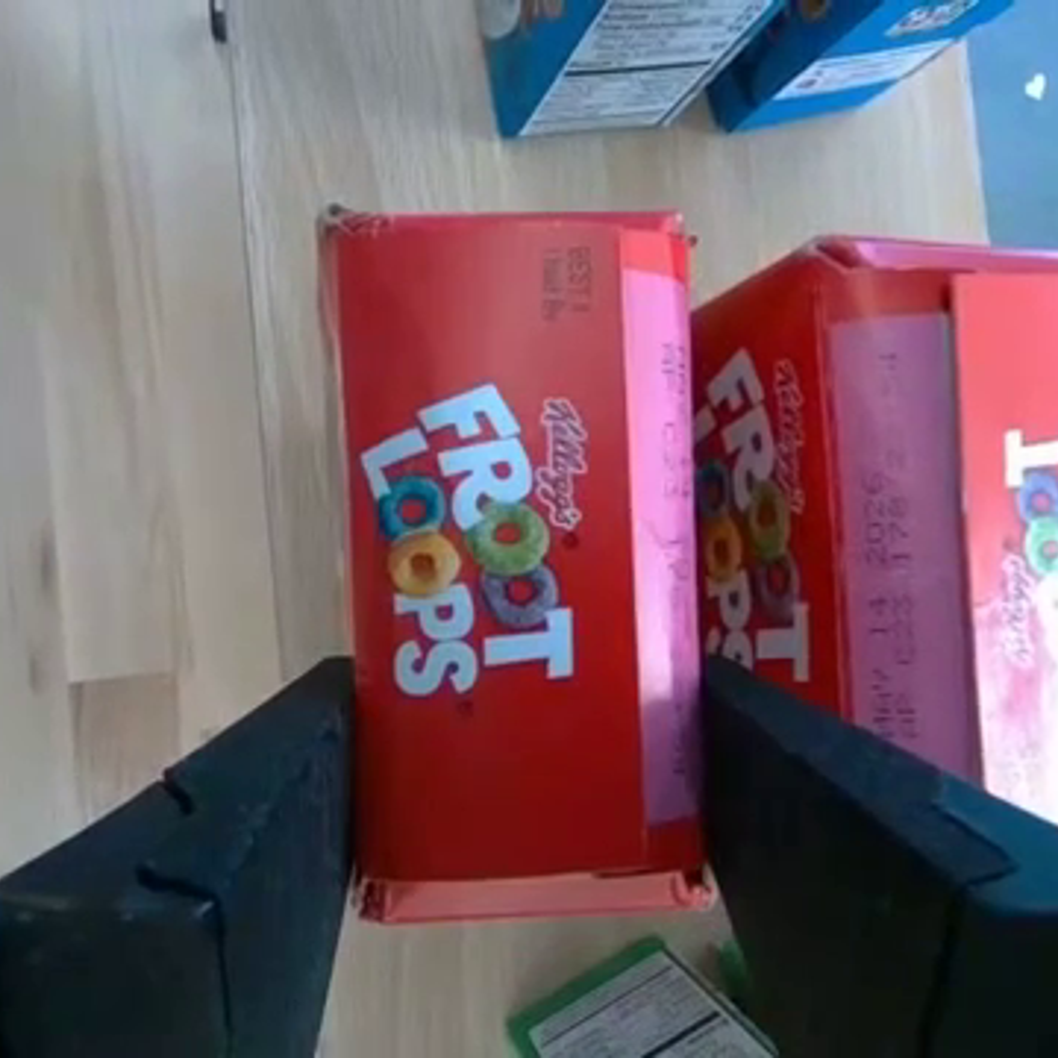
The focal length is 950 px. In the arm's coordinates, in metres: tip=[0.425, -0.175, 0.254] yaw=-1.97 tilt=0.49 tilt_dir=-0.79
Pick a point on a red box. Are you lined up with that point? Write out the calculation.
Red box: at (515, 559)
Going straight down, the gripper lands at: (535, 691)
Offset right in the picture ≈ -0.007 m
Offset up in the picture ≈ 0.013 m
Picture right, in the arm's axes = (cos(yaw), sin(yaw)) = (cos(-1.97), sin(-1.97)) = (-0.389, -0.921)
Picture up, in the arm's axes = (-sin(yaw), cos(yaw)) = (0.921, -0.389)
Move = offset right · picture right + offset up · picture up = -0.007 · (-0.389, -0.921) + 0.013 · (0.921, -0.389) = (0.015, 0.001) m
Target = tip + move = (0.425, -0.175) + (0.015, 0.001) = (0.440, -0.174) m
Length of the move = √(0.015² + 0.001²) = 0.015 m
Lined up (within 0.02 m)? 0.015 < 0.02, so yes
